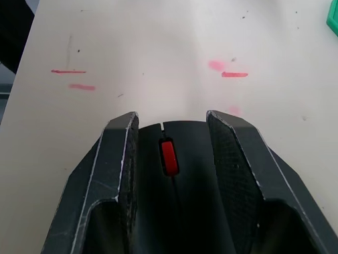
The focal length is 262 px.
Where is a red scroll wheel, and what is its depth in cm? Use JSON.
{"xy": [166, 156], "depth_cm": 10.3}
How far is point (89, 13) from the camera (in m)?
0.17
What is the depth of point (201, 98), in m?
0.14
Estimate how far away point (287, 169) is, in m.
0.06
